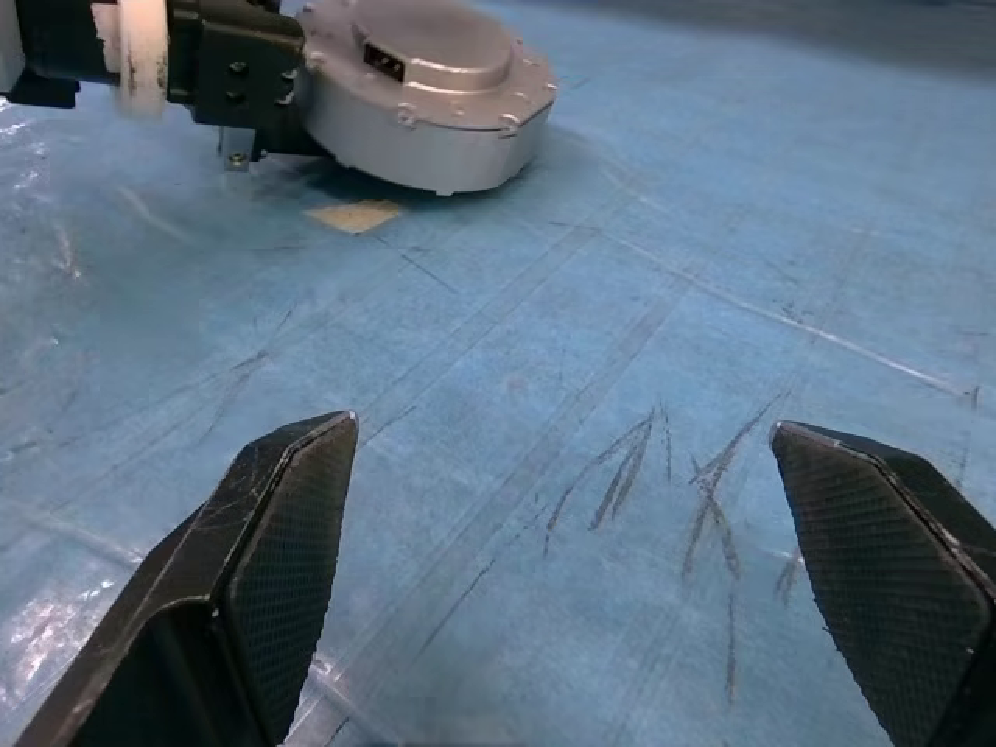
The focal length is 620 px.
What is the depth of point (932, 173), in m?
0.233
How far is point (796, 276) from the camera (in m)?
0.191
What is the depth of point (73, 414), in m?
0.154
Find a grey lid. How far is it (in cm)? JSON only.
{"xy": [444, 47], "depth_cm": 20.6}
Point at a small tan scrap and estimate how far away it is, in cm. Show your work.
Position in the image: (355, 217)
Opposite edges: (321, 223), (399, 211)
Size in pixels = sqrt((399 - 321)^2 + (223 - 211)^2) = 79 px
True size ≈ 2.8 cm
Distance from the camera = focal length * true size / size in pixels = 620 * 2.8 / 79 = 22.0 cm
